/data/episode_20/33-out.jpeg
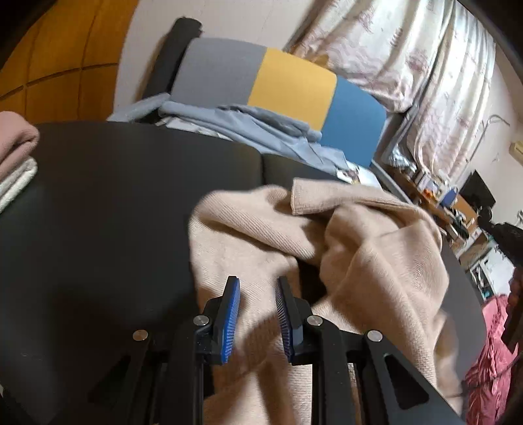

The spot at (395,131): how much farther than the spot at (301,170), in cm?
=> My estimate is 62.0 cm.
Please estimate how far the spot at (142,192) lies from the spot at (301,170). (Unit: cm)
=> Roughly 32.7 cm in a straight line.
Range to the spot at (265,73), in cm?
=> That's 72.3 cm.
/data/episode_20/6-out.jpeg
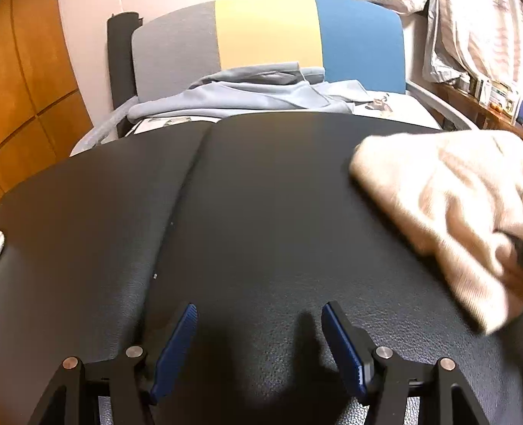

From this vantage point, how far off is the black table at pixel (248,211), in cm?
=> About 22.1 cm from the camera.
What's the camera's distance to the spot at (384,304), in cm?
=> About 14.3 cm from the camera.
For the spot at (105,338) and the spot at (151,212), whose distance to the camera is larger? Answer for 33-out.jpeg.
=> The spot at (151,212), I'd say.
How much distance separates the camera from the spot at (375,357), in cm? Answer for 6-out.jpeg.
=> The depth is 6.6 cm.
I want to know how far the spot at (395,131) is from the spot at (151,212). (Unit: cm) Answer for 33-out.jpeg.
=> Somewhere around 152.9 cm.
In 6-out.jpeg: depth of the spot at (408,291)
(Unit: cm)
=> 14.7 cm, roughly.
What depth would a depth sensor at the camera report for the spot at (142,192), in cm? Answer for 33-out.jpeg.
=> Roughly 22.6 cm from the viewpoint.
